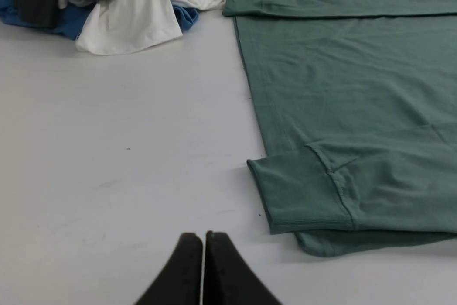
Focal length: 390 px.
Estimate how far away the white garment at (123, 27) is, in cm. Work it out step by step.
Real size ≈ 13.0 cm
Endpoints: (83, 27), (179, 27)
Size in the image = 179 − 83 = 96 px
Distance = focal length × real size / size in the image = 390 × 13.0 / 96 = 52.8 cm
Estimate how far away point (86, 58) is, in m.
0.53
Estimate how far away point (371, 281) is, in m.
0.25
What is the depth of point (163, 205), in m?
0.31
